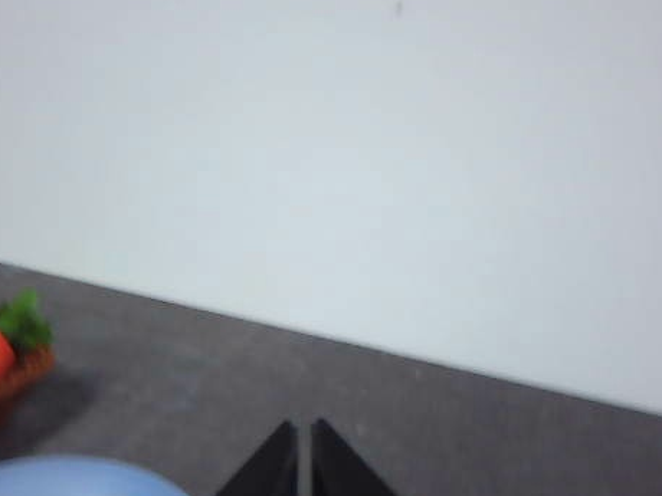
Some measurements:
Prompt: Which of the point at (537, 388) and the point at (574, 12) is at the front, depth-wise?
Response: That's the point at (574, 12).

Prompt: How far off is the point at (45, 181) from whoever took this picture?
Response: It's about 807 mm away.

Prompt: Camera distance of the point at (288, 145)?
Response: Roughly 731 mm from the viewpoint.

